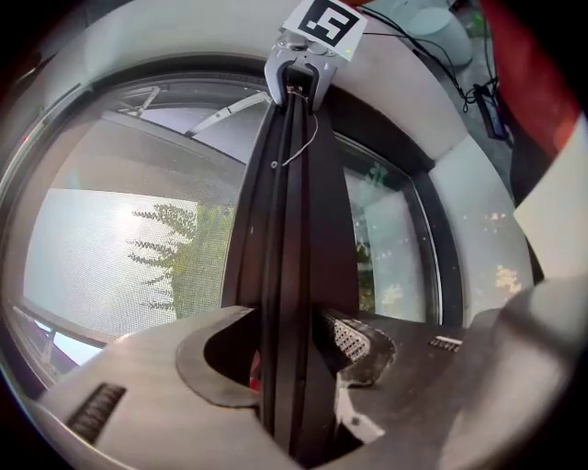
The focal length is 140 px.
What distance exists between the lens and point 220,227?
432 mm

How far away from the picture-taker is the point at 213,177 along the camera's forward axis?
1.490 ft

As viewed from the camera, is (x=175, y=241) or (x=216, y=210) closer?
(x=175, y=241)

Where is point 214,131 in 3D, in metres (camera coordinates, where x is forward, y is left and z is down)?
(0.384, 0.274, -0.368)

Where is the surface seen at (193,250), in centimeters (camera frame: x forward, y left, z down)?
(36.1, 29.4, 4.4)

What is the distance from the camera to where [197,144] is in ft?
1.282

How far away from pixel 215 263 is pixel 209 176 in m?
0.318

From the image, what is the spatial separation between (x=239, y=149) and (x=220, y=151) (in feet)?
0.254

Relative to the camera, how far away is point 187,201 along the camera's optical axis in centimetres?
37.8

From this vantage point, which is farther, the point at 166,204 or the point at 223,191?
the point at 223,191

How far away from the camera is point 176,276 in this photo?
1.022 ft

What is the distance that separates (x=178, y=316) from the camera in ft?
0.926

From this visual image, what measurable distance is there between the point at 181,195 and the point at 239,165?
26.1cm

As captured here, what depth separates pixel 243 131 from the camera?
1.427 feet

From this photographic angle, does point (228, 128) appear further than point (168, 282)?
Yes

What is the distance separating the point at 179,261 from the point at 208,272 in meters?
0.089

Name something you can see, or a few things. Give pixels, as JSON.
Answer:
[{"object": "bar", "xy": [289, 229]}]

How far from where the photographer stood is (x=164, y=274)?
0.953 feet
